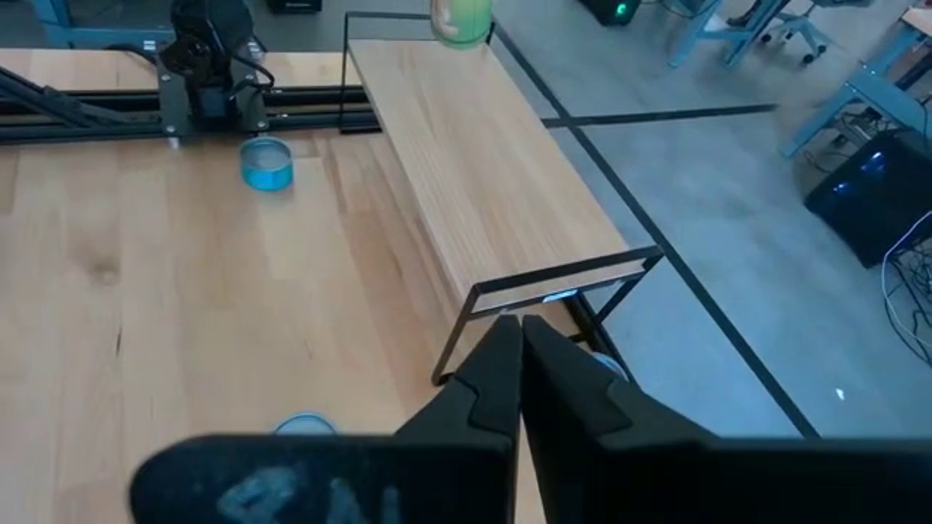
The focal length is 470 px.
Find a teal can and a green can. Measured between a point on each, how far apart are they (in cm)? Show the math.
Teal can: at (267, 165), depth ≈ 57.9 cm
Green can: at (457, 24), depth ≈ 54.5 cm
Offset across the image ≈ 28.6 cm
Depth offset = 57.9 − 54.5 = 3.4 cm
Distance = √(offset across the image² + depth offset²) = √(28.6² + 3.4²) = 28.8 cm
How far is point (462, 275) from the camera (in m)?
0.406
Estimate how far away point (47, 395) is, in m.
0.402
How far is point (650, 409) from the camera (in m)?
0.063
